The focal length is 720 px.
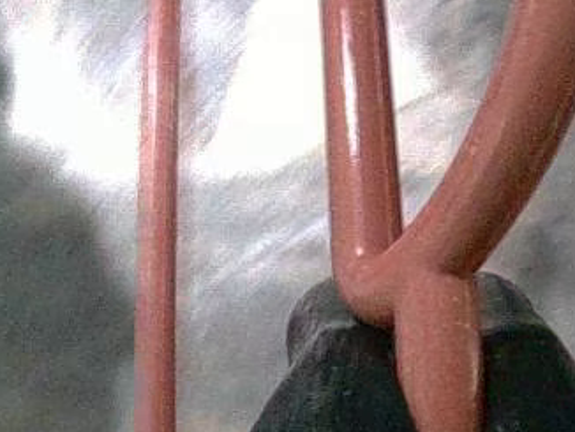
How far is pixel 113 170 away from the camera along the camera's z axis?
28.88 inches

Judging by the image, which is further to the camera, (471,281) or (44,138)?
(44,138)

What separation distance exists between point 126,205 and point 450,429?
2.232 feet

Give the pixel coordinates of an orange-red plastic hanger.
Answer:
(360, 103)

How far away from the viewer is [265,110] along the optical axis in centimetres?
72.8

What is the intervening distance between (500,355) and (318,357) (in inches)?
0.68

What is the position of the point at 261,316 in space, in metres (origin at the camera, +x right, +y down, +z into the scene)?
(-0.023, 0.093, 0.663)

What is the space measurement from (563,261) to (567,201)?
0.061 m

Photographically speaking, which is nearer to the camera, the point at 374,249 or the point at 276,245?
the point at 374,249

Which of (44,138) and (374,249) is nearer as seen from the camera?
(374,249)

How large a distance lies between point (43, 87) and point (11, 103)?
38 mm

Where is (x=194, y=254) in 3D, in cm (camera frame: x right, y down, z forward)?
(-8.6, 3.8, 68.9)

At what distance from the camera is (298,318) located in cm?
8.8

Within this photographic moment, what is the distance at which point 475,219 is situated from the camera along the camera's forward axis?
0.063 m

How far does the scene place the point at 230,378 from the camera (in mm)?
647

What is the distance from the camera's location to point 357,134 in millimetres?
83

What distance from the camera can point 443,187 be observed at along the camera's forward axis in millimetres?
66

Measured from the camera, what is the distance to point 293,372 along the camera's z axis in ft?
0.231
